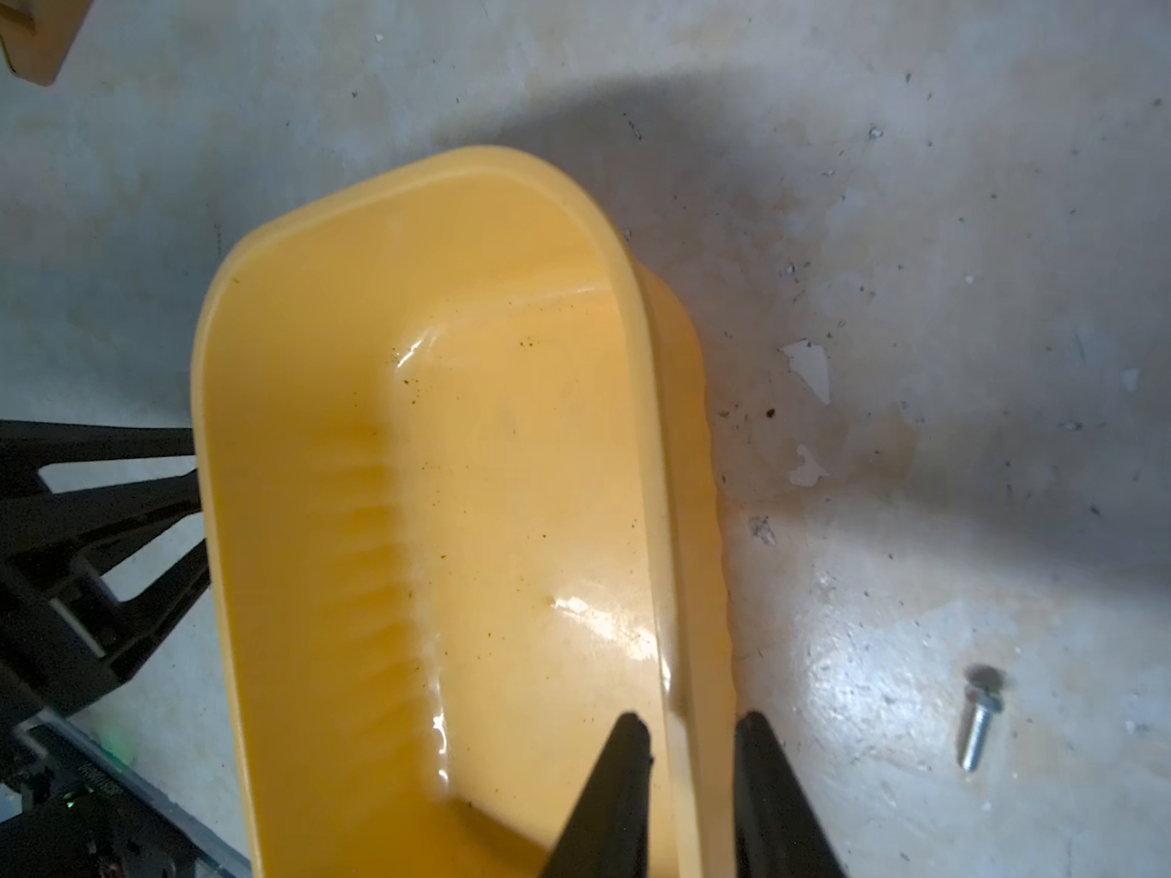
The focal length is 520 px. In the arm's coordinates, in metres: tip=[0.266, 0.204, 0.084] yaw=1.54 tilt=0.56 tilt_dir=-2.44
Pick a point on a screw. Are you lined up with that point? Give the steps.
Screw: at (982, 709)
Where the gripper would land: (673, 732)
Error right in the picture ≈ 0.063 m
Error up in the picture ≈ -0.017 m (measured in the arm's xy plane; from this camera angle, the point appears above the landing spot)
Picture right, in the arm's axes = (cos(yaw), sin(yaw)) = (cos(1.54), sin(1.54)) = (0.031, 1.000)
Picture up, in the arm's axes = (-sin(yaw), cos(yaw)) = (-1.000, 0.031)
Move = error right × picture right + error up × picture up = 0.063 × (0.031, 1.000) + (-0.017) × (-1.000, 0.031) = (0.019, 0.062) m
Target = tip + move = (0.266, 0.204) + (0.019, 0.062) = (0.285, 0.266) m
Distance to move = √(0.019² + 0.062²) = 0.065 m
Lined up (within 0.02 m)? 0.065 ≥ 0.02, so no
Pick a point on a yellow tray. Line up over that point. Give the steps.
Yellow tray: at (451, 429)
Where the gripper would land: (673, 732)
Error right in the picture ≈ -0.120 m
Error up in the picture ≈ 0.053 m
Picture right, in the arm's axes = (cos(yaw), sin(yaw)) = (cos(1.54), sin(1.54)) = (0.031, 1.000)
Picture up, in the arm's axes = (-sin(yaw), cos(yaw)) = (-1.000, 0.031)
Move = error right × picture right + error up × picture up = -0.120 × (0.031, 1.000) + 0.053 × (-1.000, 0.031) = (-0.057, -0.118) m
Target = tip + move = (0.266, 0.204) + (-0.057, -0.118) = (0.209, 0.086) m
Distance to move = √((-0.057)² + (-0.118)²) = 0.131 m
Lined up already (within 0.02 m)? 0.131 ≥ 0.02, so no
